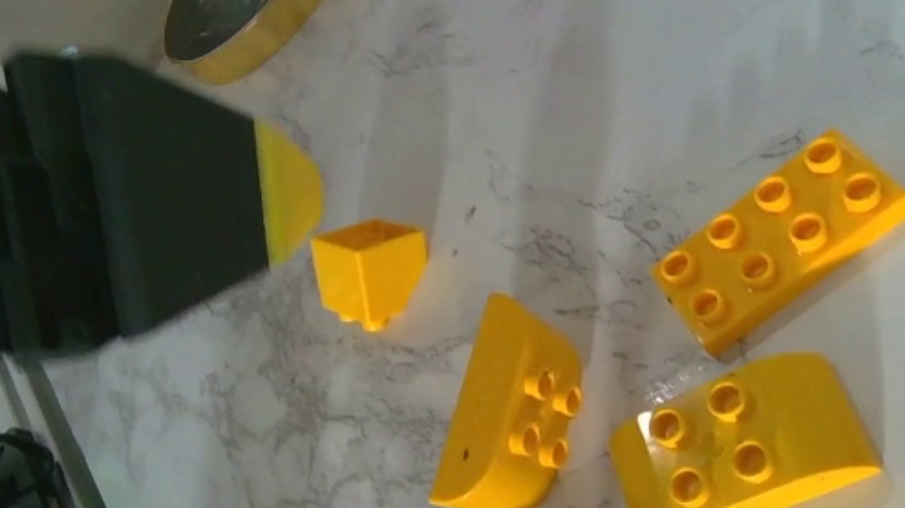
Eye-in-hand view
Q: Rotating the image by a full turn, which half holds the long yellow brick seen at x=779, y=240, right or left?
A: Right.
Q: Imagine arms parked at each side of the frame. Which arm, right or left, would need to stretch less to reach the long yellow brick seen at x=779, y=240?
A: Right.
